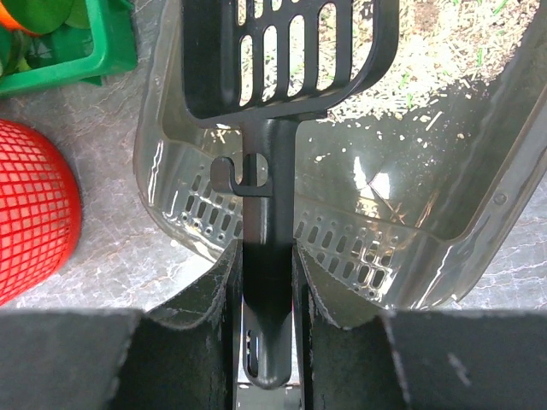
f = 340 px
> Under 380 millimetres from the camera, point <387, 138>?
Yes
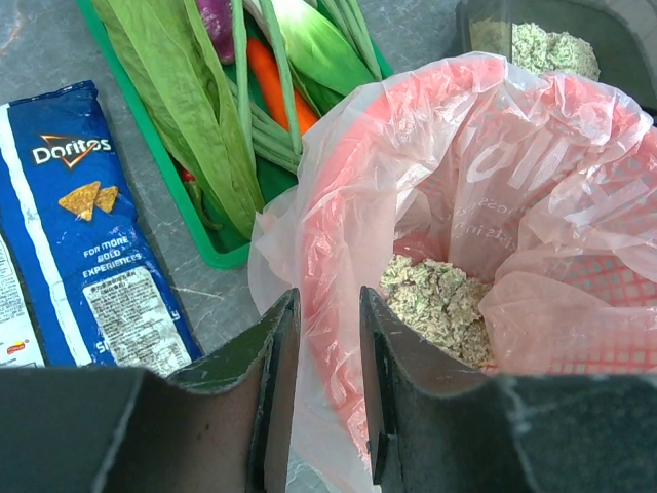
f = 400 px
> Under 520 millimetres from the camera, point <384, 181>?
Yes
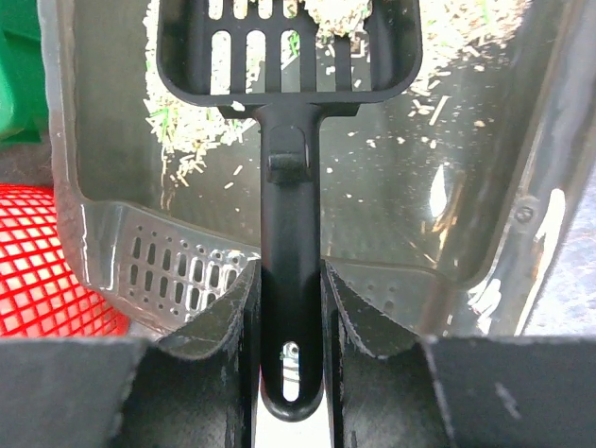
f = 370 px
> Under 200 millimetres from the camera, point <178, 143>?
No
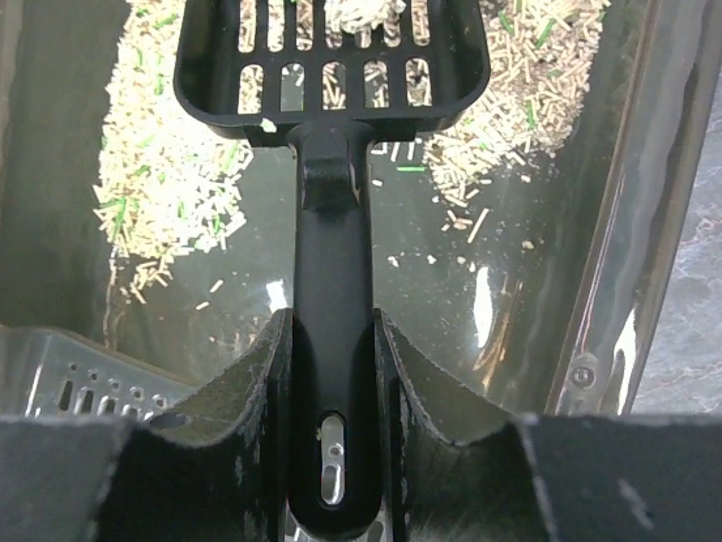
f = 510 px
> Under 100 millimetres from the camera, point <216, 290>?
No
